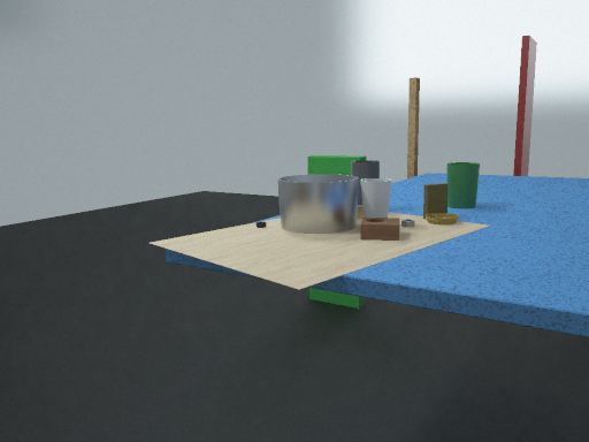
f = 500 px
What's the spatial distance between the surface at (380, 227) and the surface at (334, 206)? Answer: 11 cm.
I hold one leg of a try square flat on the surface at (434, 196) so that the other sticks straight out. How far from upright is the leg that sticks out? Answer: 90°.
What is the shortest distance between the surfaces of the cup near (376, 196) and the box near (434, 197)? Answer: 12 cm.
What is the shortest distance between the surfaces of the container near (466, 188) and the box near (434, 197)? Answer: 13 cm.
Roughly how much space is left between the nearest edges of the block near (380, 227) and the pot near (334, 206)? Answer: 3 cm.
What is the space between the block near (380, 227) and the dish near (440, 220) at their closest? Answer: 12 cm.
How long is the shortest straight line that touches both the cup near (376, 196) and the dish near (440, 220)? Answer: 10 cm.
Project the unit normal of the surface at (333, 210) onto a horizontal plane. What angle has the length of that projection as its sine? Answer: 87°.
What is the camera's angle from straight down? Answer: 79°.
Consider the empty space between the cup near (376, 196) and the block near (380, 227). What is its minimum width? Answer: 2 cm.
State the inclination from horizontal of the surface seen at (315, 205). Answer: 88°.
